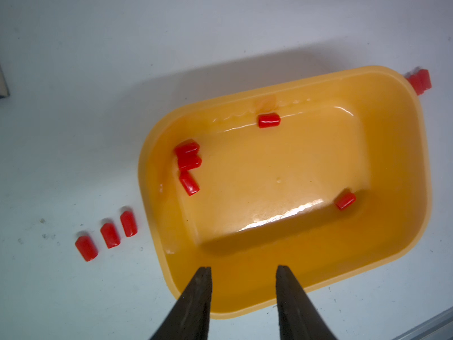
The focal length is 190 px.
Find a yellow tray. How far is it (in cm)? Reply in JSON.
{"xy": [262, 218], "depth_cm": 21.8}
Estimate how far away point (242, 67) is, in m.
0.206
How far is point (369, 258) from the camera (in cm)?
18.5
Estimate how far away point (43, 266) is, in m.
0.193
